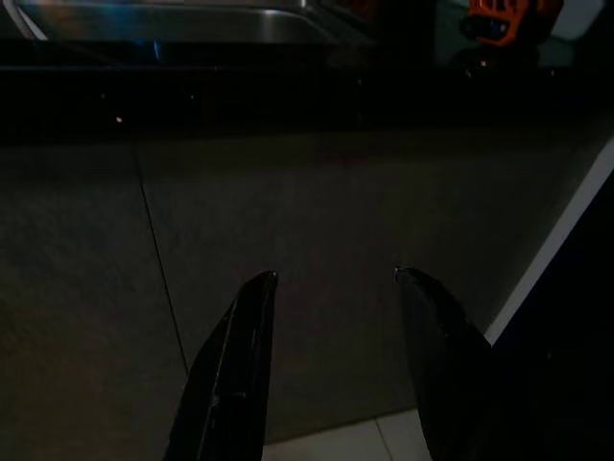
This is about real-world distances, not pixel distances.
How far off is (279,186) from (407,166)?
143mm

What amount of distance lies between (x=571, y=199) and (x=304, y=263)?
37.0 cm

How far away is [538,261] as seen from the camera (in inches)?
22.12

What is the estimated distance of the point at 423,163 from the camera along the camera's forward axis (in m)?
0.424

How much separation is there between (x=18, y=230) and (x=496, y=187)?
523 millimetres

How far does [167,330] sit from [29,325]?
5.66 inches

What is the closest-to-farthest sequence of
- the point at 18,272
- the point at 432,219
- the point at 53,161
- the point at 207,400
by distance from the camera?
the point at 207,400
the point at 53,161
the point at 18,272
the point at 432,219

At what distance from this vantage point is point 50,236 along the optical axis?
0.356 m

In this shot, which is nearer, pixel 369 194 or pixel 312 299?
pixel 369 194

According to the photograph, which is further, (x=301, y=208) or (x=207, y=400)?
(x=301, y=208)

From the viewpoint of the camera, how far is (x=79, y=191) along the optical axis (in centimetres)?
33.6

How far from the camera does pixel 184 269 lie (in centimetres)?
42.4

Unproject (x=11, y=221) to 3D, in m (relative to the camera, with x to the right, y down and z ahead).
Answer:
(-0.257, 0.002, 0.337)

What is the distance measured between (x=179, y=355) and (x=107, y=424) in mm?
180

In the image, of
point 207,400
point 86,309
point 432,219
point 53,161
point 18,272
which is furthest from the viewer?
point 432,219

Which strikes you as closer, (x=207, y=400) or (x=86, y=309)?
(x=207, y=400)

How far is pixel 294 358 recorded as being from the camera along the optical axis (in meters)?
0.585

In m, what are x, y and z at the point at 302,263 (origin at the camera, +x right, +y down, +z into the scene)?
(-0.002, 0.052, 0.468)

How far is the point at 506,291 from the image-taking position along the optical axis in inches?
25.25

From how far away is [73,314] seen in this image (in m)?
0.420

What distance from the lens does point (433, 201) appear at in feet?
1.524

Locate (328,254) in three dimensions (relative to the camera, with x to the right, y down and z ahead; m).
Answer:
(0.029, 0.041, 0.470)

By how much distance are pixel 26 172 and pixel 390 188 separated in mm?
346
